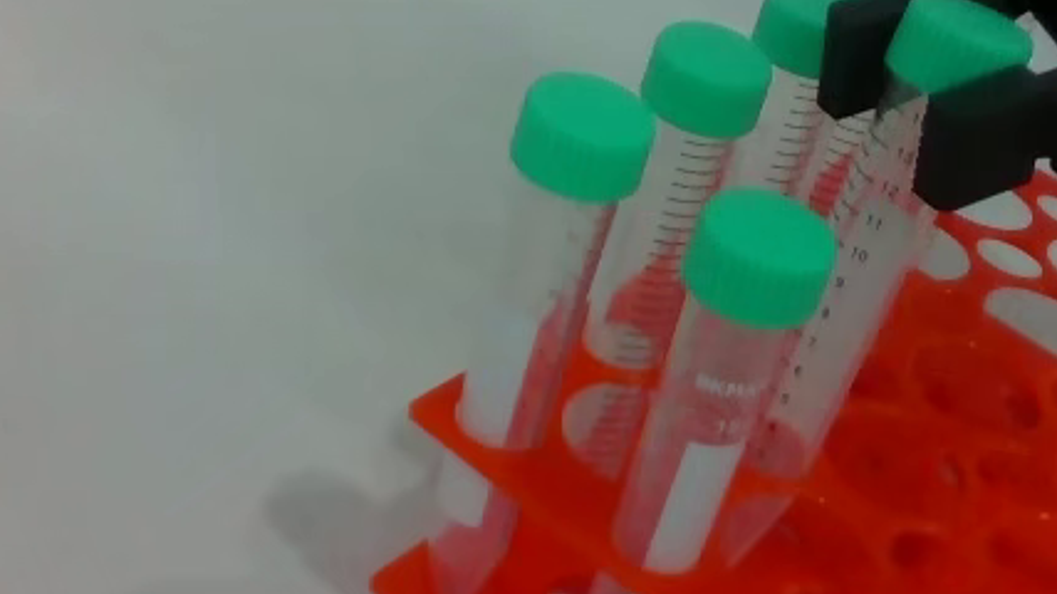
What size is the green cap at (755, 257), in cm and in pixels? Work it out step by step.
True size ≈ 1.9 cm
Endpoints: (696, 235), (826, 284)
Size in the image = √((826 - 696)² + (284 - 235)²) = 139 px
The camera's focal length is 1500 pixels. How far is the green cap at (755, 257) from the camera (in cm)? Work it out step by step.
Depth = focal length · true size / size in the image = 1500 · 1.9 / 139 = 20.5 cm
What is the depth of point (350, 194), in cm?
39.0
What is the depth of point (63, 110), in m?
0.384
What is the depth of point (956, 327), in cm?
32.5
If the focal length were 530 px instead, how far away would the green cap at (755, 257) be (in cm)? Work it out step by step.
Depth = focal length · true size / size in the image = 530 · 1.9 / 139 = 7.2 cm
